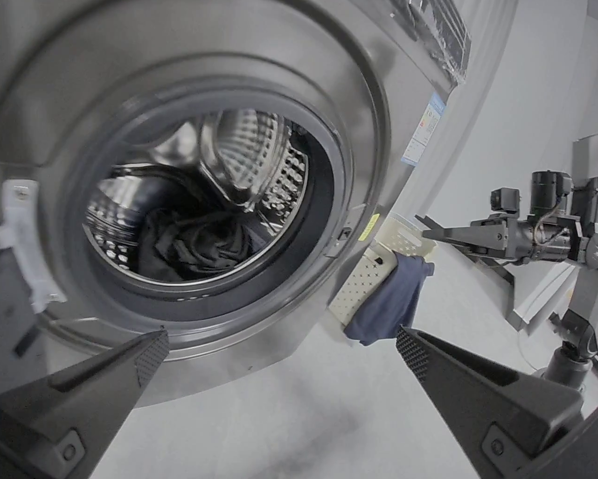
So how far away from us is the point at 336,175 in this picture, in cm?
It's 27.7 centimeters away.
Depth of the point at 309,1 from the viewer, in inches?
Depth: 4.9 inches.
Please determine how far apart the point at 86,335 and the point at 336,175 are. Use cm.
35.7 centimeters
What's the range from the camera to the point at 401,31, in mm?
The depth is 180 millimeters.
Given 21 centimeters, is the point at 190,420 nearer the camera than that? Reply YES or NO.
NO
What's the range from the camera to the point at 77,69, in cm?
It's roughly 8.5 centimeters from the lens.
